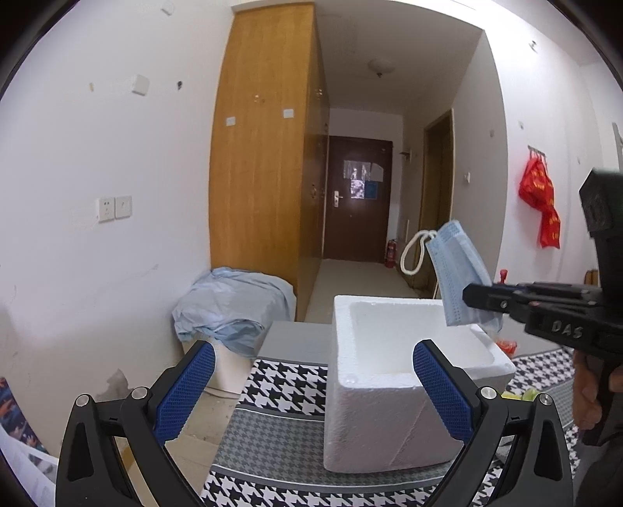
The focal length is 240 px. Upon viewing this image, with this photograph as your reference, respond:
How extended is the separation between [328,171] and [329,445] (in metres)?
3.85

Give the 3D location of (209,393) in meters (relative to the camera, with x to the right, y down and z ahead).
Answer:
(-0.587, 0.690, 1.132)

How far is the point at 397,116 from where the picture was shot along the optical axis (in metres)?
3.20

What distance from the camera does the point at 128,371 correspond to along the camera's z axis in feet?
2.37

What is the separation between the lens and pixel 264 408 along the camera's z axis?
0.30 m

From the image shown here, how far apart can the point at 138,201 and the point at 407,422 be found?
109.1 cm

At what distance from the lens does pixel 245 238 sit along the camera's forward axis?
1.42 m

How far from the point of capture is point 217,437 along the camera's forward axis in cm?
86.9

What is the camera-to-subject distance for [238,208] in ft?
4.48

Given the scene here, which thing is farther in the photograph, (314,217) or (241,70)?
(314,217)

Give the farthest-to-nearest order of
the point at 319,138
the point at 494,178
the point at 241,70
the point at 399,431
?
the point at 319,138 > the point at 494,178 > the point at 241,70 > the point at 399,431

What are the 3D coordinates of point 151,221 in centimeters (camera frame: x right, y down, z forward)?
(-71.8, -21.9, 86.9)

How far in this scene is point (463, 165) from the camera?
1583 mm

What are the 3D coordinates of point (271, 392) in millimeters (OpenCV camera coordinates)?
(-66, 191, 339)

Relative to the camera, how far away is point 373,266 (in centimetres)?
373.3

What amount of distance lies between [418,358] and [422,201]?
2.90 meters

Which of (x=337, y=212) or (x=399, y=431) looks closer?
(x=399, y=431)

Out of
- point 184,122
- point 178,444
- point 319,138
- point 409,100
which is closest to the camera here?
point 178,444

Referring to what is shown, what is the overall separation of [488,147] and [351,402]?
1.85 m

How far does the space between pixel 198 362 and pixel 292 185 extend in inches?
51.76

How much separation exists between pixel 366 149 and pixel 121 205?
3.61m

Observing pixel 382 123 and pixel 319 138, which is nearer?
pixel 319 138

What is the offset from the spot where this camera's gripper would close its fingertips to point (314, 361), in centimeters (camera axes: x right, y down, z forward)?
(0.3, 13.4, 29.4)

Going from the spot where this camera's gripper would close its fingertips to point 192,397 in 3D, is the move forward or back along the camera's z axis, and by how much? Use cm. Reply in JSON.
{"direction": "back", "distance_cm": 4.7}

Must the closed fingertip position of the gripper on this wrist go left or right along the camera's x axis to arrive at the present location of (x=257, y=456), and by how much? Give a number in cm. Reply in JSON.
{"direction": "left", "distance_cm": 6.9}

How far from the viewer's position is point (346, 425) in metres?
0.17

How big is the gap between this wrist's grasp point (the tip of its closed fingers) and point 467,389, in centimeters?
8.6
